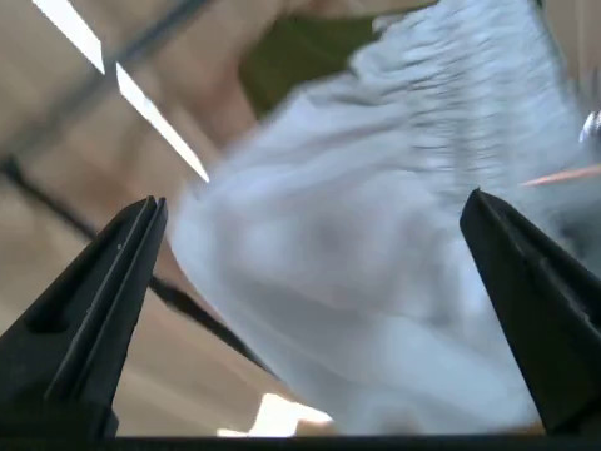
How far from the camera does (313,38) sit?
550mm

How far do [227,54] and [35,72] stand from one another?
10.88 inches

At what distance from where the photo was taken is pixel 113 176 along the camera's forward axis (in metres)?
0.710

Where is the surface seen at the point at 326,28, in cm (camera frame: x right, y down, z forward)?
(3.2, -25.8, 53.8)

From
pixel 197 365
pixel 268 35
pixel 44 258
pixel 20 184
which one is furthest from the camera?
pixel 197 365

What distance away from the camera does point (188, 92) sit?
656mm

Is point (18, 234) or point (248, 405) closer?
point (18, 234)

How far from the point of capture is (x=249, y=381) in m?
1.196

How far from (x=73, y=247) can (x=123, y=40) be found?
375mm

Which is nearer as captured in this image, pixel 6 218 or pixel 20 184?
pixel 20 184

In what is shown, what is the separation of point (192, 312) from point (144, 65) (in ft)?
1.251

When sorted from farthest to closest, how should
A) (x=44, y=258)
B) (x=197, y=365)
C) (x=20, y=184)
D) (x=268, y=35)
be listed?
(x=197, y=365) > (x=44, y=258) > (x=268, y=35) > (x=20, y=184)

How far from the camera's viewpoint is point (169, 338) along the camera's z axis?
943mm

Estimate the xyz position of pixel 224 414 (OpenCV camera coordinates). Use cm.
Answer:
(-22.1, 54.4, 117.3)

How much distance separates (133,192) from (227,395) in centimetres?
68.5

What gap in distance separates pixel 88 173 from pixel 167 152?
0.138m

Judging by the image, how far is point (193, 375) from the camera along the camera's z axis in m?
1.035

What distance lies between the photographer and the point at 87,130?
637mm

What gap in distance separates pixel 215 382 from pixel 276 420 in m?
0.331

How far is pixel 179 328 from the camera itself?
3.117 ft

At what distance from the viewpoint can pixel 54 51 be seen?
1.755ft

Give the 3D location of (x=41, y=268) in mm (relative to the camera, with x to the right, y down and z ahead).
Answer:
(-456, 76, 700)

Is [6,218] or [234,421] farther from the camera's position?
[234,421]
